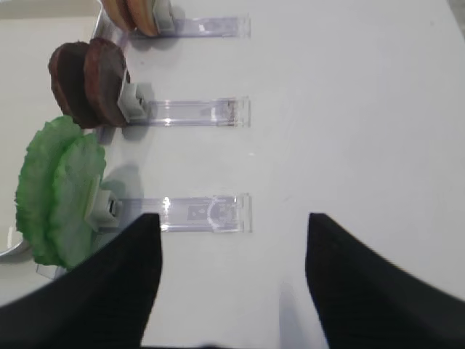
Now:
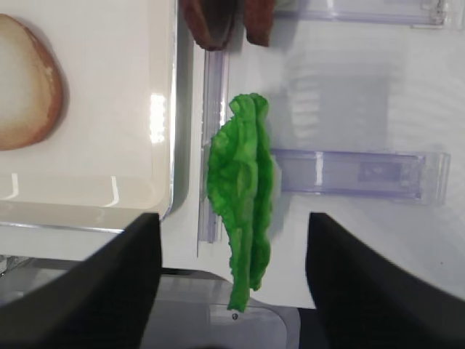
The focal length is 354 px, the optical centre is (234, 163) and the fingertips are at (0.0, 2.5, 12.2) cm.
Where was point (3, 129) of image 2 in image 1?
out of view
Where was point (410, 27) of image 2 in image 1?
[217, 126]
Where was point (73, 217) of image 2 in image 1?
out of view
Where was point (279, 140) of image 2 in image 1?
[129, 194]
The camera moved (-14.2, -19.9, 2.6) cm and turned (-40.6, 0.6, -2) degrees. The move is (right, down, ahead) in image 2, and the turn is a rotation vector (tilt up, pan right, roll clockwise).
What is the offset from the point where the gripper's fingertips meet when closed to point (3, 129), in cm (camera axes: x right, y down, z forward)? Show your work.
Match in image 1: out of view, so can't triangulate
Estimated depth ≈ 25.6 cm
Right of the camera = (x − centre x) × depth / focal length = (3 − 234) × 25.6 / 354 = -16.7 cm
Down from the camera = (y − centre y) × depth / focal length = (129 − 163) × 25.6 / 354 = -2.5 cm
From the fingertips = (right, down, depth) − fingertips = (-16.7, -2.5, 25.6) − (0.0, 2.5, 12.2) = (-16.7, -5.0, 13.4) cm
Between the fingers? no
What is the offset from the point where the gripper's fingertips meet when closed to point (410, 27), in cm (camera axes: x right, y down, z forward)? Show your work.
Match in image 1: (217, 126)
Lens distortion: small
Corrected for the turn = (217, 126) rotated by (40.6, -0.6, 2) degrees = (212, -212)
Shift in y = -212 − 27 = -239 px
Pixels from centre = -212 − 163 = -375 px
Depth = (focal length × move down − pixels from centre × move ahead) / shift = (354 × (-19.9) − (-375) × 2.6) / (-239) = (-7044.6 − (-975)) / (-239) = -6069.6 / (-239) = 25.4 cm
Right of the camera ≈ 12.5 cm
Down from the camera ≈ -9.6 cm
From the fingertips = (right, down, depth) − fingertips = (12.5, -9.6, 25.4) − (0.0, 2.5, 12.2) = (12.5, -12.1, 13.2) cm
Between the fingers? no
